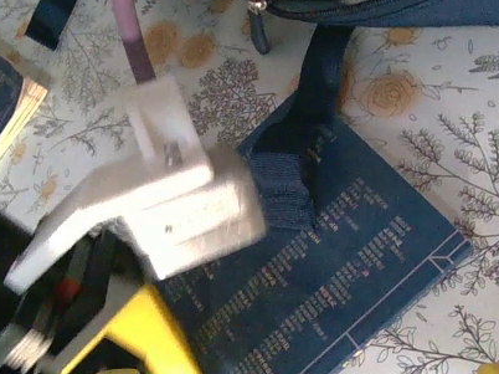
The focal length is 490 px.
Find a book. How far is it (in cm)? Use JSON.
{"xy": [273, 316], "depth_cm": 23.4}
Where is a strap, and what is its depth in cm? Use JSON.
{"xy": [56, 5], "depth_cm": 40.2}
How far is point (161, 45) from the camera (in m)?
0.35
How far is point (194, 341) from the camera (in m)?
0.25
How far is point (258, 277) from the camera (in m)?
0.24
